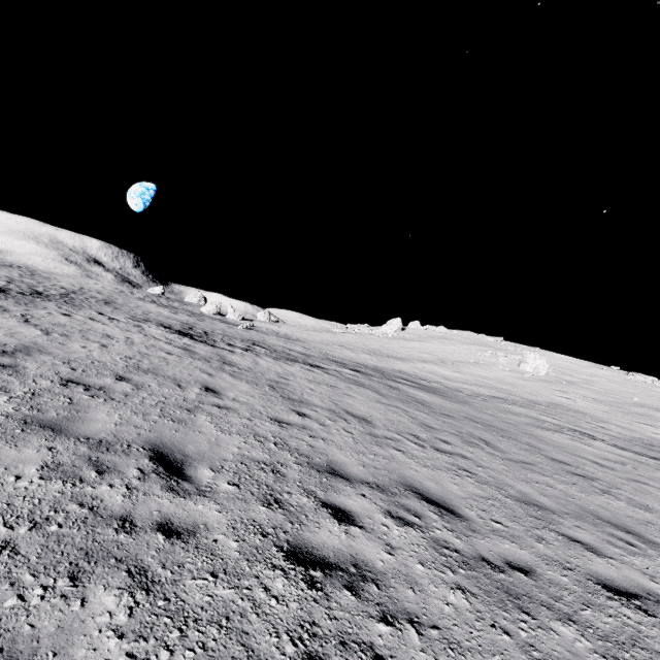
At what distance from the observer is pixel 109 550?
278 cm

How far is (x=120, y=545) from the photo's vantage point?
2.86 meters

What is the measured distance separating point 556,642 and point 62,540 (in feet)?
14.7

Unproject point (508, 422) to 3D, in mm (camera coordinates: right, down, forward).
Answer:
(8027, 4141, 14805)

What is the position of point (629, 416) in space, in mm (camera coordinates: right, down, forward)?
(22525, 6475, 24812)

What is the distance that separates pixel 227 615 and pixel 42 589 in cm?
129

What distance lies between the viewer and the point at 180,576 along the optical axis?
2705mm

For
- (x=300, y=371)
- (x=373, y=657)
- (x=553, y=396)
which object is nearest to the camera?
(x=373, y=657)

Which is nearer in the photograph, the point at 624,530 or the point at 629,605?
the point at 629,605

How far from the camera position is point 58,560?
255 centimetres

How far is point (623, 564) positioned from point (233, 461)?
5983 millimetres

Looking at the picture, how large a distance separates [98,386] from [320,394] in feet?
20.8

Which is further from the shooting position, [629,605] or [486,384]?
[486,384]

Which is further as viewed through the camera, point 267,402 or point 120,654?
point 267,402

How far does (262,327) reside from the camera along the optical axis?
46188mm

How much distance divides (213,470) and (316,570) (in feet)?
6.57

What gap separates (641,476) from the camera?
10.7 meters

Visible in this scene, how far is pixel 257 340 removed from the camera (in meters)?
25.2

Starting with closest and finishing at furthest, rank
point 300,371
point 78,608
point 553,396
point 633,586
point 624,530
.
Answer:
point 78,608 → point 633,586 → point 624,530 → point 300,371 → point 553,396

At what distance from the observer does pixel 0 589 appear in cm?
222

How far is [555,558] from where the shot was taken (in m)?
4.57

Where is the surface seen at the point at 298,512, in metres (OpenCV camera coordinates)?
(-0.39, 2.24, 4.06)

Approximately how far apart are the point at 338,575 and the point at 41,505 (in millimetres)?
2856
